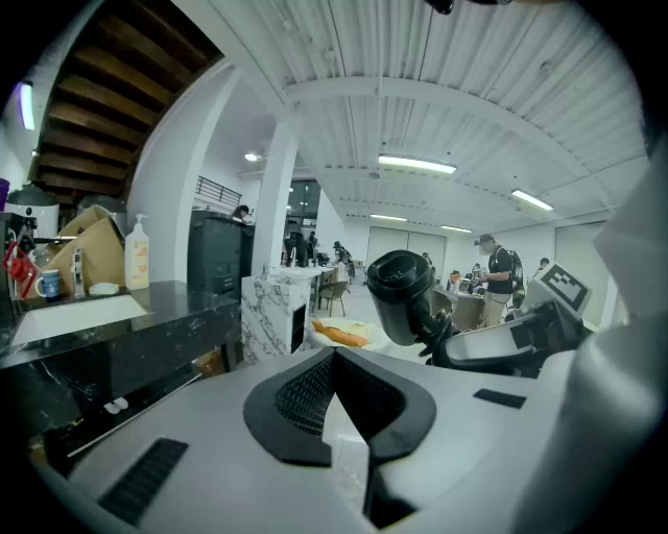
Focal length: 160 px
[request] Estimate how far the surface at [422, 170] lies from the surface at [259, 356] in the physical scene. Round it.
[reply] 372 cm
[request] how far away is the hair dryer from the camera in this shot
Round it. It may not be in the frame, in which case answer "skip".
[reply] skip
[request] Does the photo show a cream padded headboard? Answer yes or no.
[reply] No
